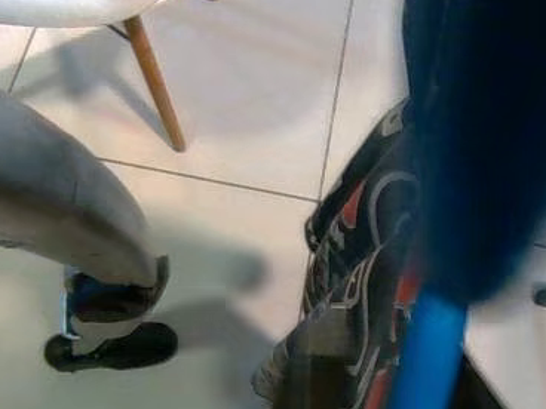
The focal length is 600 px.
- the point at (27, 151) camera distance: 441 mm
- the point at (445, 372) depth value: 63 mm
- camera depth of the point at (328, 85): 1203 mm
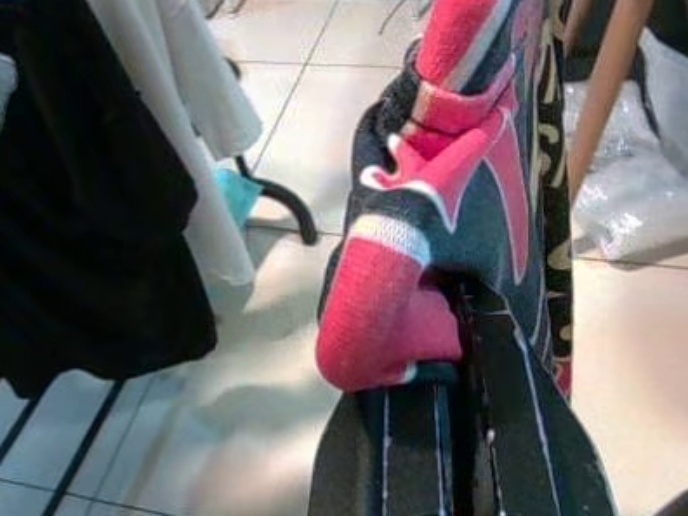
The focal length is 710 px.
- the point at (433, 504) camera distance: 67 mm
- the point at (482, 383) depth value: 75 mm
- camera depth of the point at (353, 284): 72 mm
